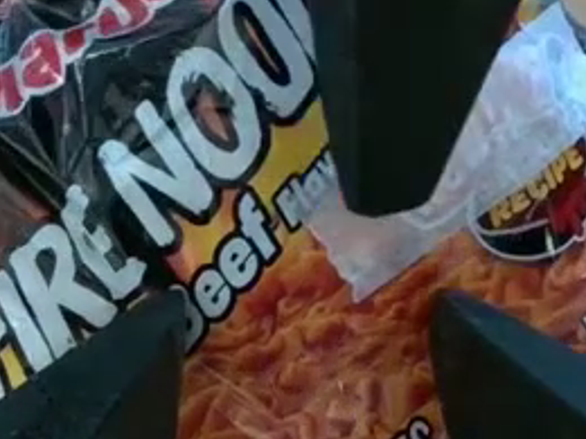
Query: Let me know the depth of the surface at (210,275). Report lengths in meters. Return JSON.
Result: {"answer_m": 0.108}
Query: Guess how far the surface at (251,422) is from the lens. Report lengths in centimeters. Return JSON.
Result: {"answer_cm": 11.1}
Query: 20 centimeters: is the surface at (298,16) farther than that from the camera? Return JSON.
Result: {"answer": false}
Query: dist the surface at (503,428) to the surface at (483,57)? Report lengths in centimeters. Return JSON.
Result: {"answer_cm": 4.3}
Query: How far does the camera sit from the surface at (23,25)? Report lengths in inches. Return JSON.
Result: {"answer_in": 4.5}
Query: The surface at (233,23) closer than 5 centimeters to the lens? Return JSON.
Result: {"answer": false}
